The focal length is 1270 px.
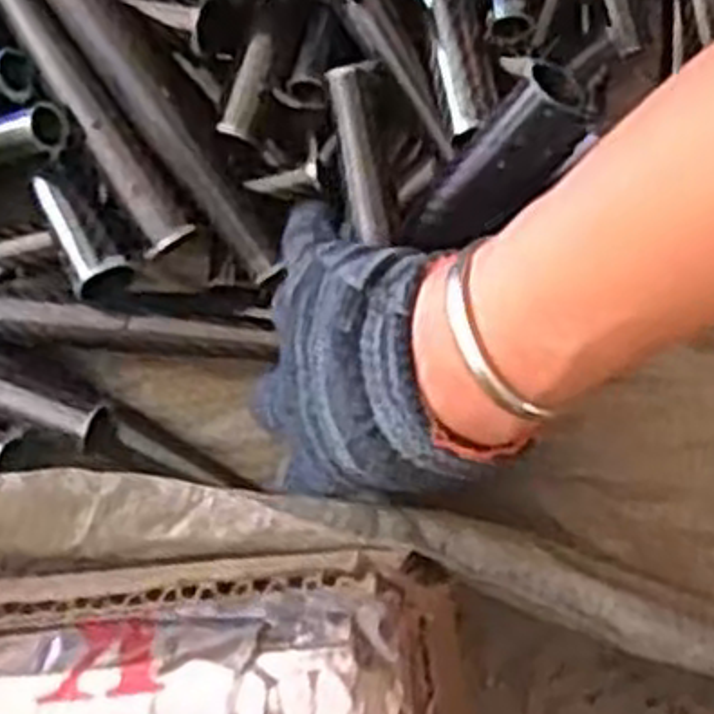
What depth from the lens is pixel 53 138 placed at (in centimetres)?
50.3

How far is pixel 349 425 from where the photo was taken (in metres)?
0.45

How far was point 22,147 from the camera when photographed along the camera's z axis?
506mm

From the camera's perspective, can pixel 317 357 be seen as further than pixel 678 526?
No

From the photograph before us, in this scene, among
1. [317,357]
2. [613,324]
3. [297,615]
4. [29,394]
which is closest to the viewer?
[297,615]

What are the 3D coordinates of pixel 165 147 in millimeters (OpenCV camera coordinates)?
(-76, -84, 508)

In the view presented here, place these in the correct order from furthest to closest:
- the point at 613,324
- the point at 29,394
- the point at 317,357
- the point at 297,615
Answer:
the point at 29,394 > the point at 317,357 > the point at 613,324 > the point at 297,615

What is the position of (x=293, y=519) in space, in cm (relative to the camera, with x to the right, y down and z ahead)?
(-2.2, 5.9, 48.1)

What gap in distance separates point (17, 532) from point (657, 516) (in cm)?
25.1

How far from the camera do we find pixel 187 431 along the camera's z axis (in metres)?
0.56

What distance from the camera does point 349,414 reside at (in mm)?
444

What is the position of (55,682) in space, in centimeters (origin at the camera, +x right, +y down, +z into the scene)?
(-5.7, 6.1, 26.0)

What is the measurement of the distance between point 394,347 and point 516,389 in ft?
0.17

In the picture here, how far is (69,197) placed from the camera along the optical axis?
1.688 feet

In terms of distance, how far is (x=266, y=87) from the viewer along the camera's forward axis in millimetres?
511

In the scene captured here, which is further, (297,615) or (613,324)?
(613,324)

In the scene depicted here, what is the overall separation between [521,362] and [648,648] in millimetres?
163

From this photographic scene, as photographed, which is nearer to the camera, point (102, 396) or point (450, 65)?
point (450, 65)

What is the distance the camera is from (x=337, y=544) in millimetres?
479

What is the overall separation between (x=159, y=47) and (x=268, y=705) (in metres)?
0.33

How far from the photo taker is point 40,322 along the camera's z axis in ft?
1.75

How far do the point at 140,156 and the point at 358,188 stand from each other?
88 millimetres

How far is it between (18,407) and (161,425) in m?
0.06
